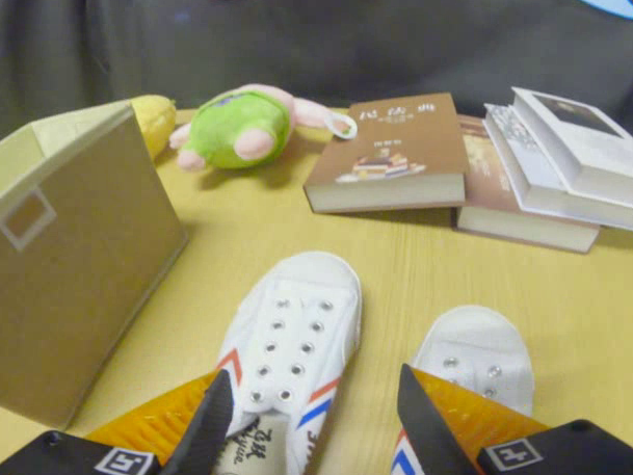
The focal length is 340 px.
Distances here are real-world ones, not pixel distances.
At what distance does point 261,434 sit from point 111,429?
97 mm

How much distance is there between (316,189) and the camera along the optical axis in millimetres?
344

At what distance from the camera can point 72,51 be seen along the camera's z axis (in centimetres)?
61.0

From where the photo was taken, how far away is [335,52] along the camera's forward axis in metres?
0.643

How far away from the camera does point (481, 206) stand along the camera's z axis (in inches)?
11.99

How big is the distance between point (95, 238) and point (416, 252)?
277 mm

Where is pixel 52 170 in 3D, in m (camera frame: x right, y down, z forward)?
(-0.176, -0.052, 0.173)

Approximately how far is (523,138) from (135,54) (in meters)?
0.947

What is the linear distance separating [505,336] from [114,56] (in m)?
1.098

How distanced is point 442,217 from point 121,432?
0.340 metres

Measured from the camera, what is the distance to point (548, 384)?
0.622 feet

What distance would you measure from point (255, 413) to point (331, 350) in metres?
0.061

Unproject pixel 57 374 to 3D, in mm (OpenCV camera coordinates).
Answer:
(-197, 118, 182)

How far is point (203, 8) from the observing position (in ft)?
2.007

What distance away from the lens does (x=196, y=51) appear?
2.293 ft

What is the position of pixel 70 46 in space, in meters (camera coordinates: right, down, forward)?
(-0.671, -0.607, 0.595)

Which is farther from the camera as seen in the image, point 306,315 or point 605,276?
point 605,276

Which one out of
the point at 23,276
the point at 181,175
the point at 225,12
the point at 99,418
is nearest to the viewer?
the point at 23,276

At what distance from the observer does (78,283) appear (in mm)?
210

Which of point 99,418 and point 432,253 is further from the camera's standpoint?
point 432,253

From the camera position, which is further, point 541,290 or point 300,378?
point 541,290

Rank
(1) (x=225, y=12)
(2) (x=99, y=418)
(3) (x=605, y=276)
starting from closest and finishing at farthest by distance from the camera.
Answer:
(2) (x=99, y=418) < (3) (x=605, y=276) < (1) (x=225, y=12)

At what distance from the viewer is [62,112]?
2.236 ft
